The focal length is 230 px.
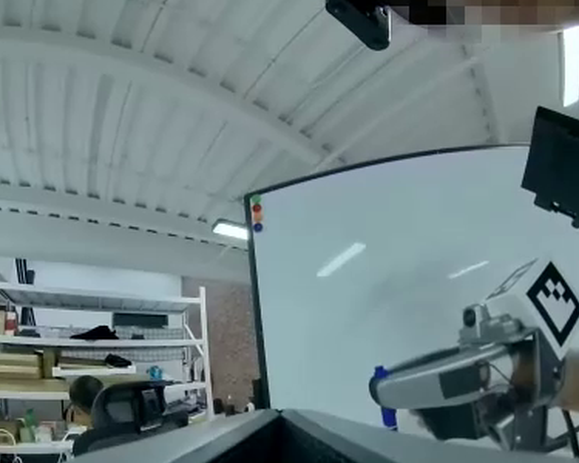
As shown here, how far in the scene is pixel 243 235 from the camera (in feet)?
7.236

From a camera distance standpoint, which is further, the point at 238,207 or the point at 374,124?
the point at 238,207

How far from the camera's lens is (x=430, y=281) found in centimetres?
50.4

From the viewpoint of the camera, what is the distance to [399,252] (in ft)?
1.815

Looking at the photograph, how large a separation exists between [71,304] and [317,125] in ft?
8.615

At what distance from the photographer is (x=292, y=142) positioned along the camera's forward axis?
1.762m

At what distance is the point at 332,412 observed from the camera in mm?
417

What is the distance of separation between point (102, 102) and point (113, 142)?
351 mm

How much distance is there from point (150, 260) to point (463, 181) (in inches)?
115.24

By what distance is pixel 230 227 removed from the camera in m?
2.083

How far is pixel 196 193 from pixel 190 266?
1.035m

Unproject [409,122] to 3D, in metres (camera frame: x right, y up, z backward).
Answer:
(1.009, 0.960, -1.886)

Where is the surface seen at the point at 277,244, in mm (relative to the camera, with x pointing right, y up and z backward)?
(-33, -35, -640)

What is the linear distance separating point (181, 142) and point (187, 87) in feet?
1.928

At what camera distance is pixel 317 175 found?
70.9 centimetres

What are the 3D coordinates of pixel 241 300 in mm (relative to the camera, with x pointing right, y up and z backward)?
(-821, -1160, -3795)

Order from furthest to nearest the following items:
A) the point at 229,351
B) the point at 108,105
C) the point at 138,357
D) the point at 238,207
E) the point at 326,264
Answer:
the point at 229,351, the point at 238,207, the point at 138,357, the point at 108,105, the point at 326,264

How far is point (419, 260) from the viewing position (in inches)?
20.96

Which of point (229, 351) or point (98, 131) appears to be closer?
point (98, 131)

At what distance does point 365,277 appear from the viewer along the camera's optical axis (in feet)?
1.791

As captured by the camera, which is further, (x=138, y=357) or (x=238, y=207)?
(x=238, y=207)

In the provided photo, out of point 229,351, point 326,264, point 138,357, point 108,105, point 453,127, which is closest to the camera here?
point 326,264

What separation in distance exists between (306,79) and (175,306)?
2183mm
